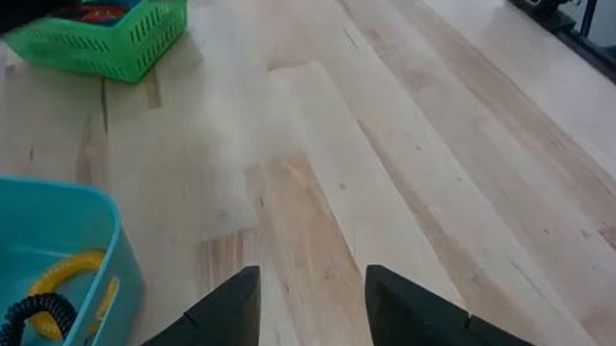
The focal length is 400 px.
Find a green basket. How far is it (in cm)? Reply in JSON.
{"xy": [114, 52], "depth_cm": 28.9}
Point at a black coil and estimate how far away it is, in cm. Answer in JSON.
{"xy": [49, 302], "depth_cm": 18.8}
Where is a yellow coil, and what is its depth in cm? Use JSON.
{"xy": [82, 262], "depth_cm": 21.7}
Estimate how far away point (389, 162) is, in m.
0.255
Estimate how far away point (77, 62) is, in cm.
31.9
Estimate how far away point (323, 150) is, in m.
0.264
